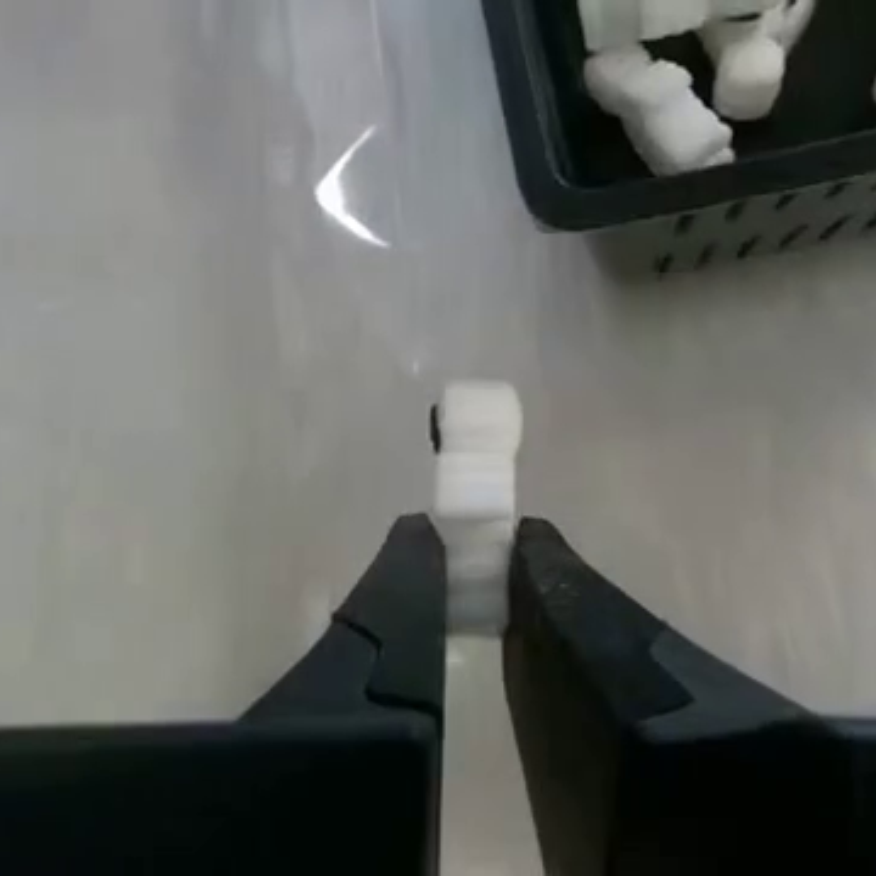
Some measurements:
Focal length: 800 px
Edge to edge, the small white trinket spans 1 cm.
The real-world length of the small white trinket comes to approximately 3 cm.
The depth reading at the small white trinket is 10 cm.
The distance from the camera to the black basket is 9 cm.
